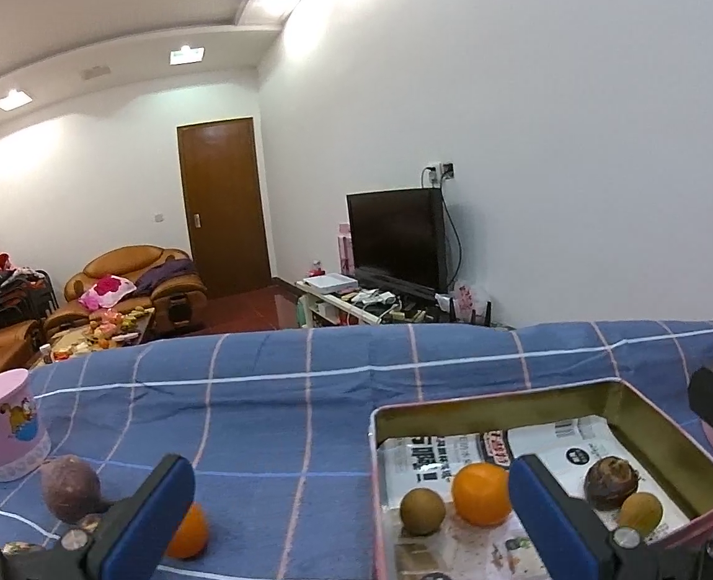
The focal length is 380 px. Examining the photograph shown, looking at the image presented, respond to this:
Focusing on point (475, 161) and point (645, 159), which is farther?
point (475, 161)

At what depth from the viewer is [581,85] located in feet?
3.080

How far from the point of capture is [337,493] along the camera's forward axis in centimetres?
22.1

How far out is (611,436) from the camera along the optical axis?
0.774ft

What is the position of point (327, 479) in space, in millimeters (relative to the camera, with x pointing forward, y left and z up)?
(235, 20, -128)

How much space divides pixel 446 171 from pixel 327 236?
1492 millimetres

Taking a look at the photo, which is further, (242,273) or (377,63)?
(242,273)

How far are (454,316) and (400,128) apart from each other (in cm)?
106.2

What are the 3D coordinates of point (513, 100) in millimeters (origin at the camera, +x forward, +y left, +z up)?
(1209, -576, 729)

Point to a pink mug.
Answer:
[2,425]

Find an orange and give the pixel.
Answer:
(188, 530)

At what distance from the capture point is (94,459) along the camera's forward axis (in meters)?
0.252

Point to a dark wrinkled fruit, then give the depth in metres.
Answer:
(611,483), 0.168 metres

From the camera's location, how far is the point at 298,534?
187mm

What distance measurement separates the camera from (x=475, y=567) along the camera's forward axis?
0.151m

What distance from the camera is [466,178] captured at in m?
1.522

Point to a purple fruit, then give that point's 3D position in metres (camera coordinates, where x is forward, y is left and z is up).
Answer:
(70,489), at (0.169, 0.188, -0.121)

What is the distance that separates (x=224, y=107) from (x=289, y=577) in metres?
4.672

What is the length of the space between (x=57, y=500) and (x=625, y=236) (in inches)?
51.33

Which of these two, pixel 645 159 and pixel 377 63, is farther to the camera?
pixel 377 63

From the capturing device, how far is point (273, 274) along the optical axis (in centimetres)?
453.2
